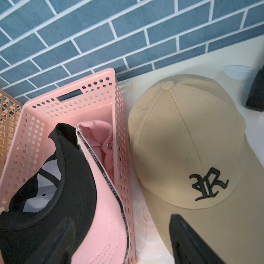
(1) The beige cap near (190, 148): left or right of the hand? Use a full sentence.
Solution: In the photo, the beige cap near (190, 148) is found to the right of the gripper.
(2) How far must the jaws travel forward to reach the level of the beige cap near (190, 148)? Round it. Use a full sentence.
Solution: Projected onto the approach axis, the distance from the fingertips to the beige cap near (190, 148) comes to 10cm.
